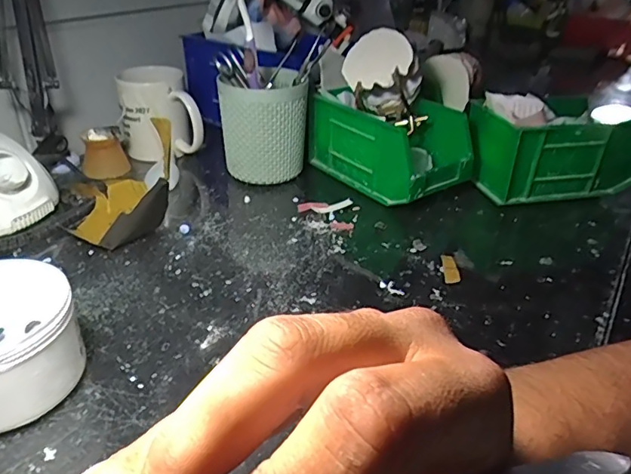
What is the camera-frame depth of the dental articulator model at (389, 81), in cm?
53.7
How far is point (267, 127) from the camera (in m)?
0.54
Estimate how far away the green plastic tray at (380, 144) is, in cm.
57.8
